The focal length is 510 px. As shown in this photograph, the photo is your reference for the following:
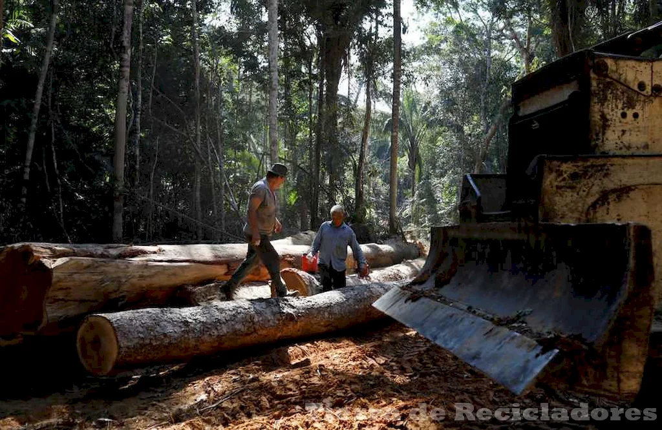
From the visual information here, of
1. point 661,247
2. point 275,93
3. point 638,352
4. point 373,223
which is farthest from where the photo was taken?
point 373,223

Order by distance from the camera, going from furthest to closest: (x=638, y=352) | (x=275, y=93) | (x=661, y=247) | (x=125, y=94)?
1. (x=275, y=93)
2. (x=125, y=94)
3. (x=661, y=247)
4. (x=638, y=352)

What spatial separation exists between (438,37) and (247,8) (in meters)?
14.1

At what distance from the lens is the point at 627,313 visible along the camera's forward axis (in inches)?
97.1

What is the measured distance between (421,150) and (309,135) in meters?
22.0

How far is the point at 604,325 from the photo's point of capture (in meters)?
2.50

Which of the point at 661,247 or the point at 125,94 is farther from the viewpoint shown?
the point at 125,94

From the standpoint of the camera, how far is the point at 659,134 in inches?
151

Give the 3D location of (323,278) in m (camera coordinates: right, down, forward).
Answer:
(-0.11, 0.94, 7.51)

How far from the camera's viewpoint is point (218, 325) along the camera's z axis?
513 centimetres

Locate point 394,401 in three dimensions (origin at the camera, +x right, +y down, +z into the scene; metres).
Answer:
(0.47, 1.38, 3.77)

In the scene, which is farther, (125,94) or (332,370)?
(125,94)

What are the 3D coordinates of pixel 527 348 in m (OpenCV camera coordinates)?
(1.06, 0.72, 2.75)

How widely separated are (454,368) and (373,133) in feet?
119

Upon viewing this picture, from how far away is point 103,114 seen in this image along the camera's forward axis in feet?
51.6

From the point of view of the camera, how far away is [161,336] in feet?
15.4

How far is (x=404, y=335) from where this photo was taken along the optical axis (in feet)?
20.3

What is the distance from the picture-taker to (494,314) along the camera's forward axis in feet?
11.6

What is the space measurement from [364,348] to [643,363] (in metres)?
3.31

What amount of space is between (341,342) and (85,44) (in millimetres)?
12638

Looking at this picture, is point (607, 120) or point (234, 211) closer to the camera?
point (607, 120)

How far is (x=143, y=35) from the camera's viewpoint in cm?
1638

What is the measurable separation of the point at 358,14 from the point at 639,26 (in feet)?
29.4
